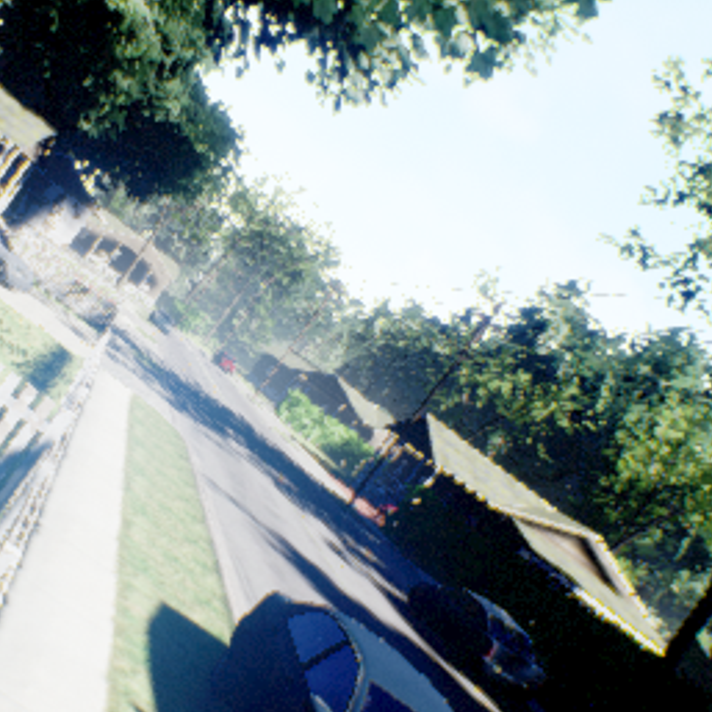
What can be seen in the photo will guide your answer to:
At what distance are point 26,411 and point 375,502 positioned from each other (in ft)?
158

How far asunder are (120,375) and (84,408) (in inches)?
383

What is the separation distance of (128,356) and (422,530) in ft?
53.6

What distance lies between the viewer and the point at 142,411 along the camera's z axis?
23562 mm

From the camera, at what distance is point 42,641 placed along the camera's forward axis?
7.28 meters

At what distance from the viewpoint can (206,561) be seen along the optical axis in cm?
1380

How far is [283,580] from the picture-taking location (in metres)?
17.2

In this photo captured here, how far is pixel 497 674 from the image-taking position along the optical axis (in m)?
21.7

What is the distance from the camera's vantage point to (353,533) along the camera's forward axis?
3362 centimetres

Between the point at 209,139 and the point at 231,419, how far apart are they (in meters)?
17.7

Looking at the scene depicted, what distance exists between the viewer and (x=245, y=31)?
1666 cm

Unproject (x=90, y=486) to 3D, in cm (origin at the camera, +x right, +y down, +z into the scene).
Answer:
(-406, 197, 1286)

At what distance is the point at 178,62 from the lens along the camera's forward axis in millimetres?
52004

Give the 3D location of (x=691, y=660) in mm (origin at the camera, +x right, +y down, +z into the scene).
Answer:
(27967, 26514, 83612)

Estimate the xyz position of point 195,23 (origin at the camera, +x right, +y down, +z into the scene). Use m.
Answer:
(-10.73, -21.55, 56.63)

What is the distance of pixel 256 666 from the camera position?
8594 millimetres
